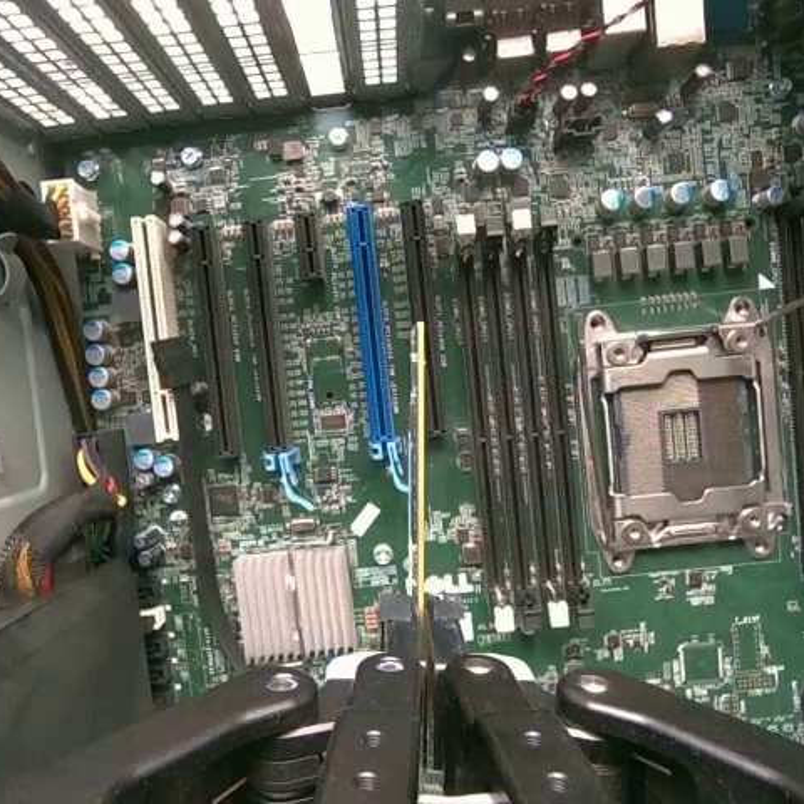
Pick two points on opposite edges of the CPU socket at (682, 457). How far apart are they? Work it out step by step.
Real size ≈ 8.3 cm
Edges: (671, 331), (691, 543)
Size in the image = √((691 − 671)² + (543 − 331)²) = 213 px
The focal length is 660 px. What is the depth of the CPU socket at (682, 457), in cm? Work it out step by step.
Depth = focal length × real size / size in the image = 660 × 8.3 / 213 = 25.7 cm
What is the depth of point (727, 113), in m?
0.251
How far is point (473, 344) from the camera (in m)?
0.257
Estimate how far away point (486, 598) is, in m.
0.264
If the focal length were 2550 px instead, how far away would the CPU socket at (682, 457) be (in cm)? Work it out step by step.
Depth = focal length × real size / size in the image = 2550 × 8.3 / 213 = 99.4 cm
